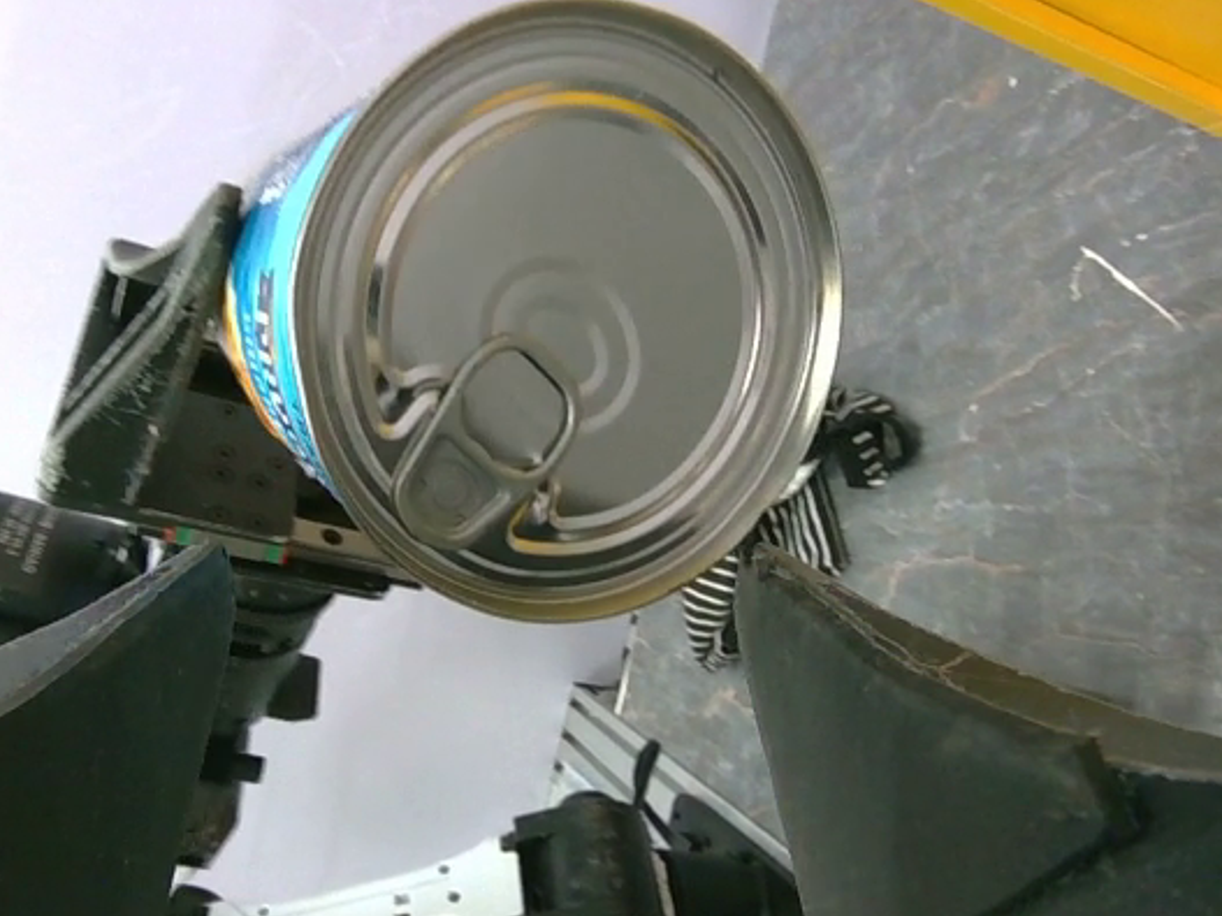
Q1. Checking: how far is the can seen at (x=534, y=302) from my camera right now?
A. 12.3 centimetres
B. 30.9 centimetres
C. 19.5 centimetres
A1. A. 12.3 centimetres

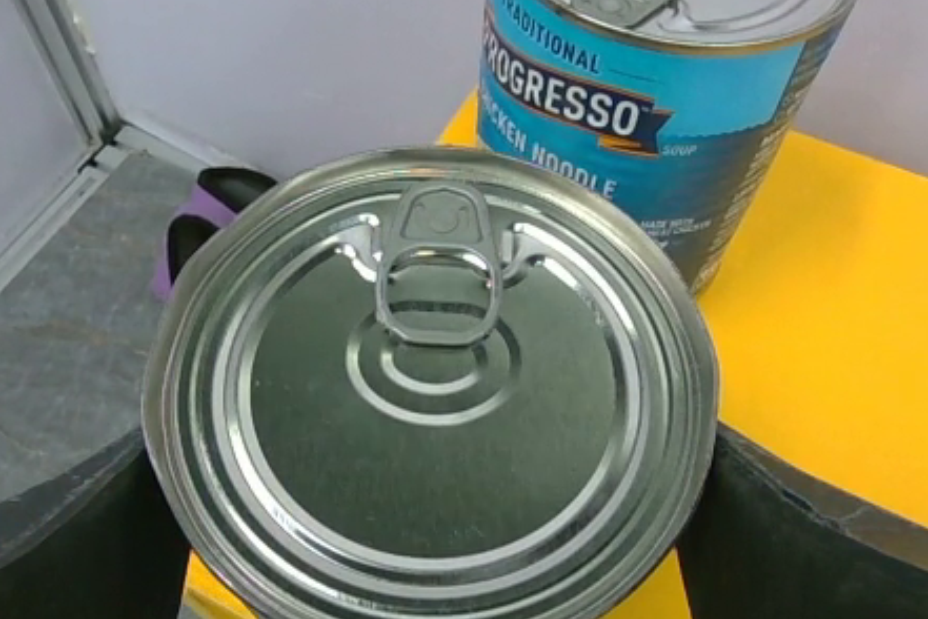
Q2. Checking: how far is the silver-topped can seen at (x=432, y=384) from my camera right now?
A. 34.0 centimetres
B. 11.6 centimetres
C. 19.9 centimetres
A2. B. 11.6 centimetres

